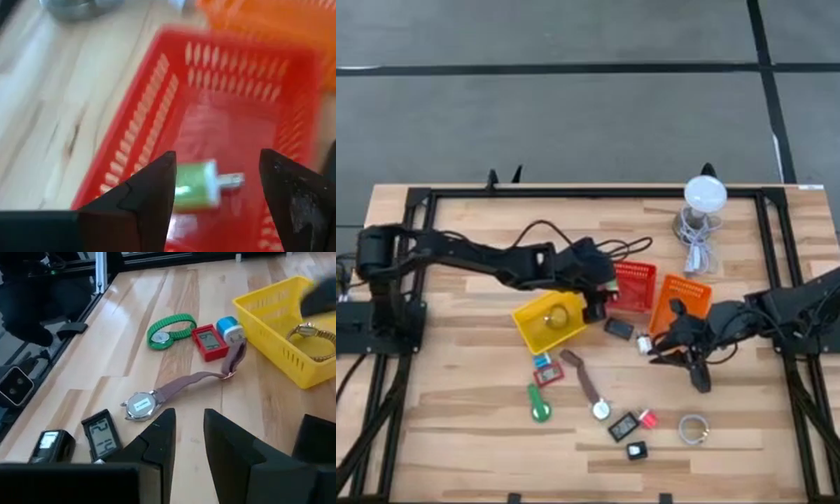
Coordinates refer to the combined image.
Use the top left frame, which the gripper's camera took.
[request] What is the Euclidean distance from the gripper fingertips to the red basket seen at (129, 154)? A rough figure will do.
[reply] 0.08 m.
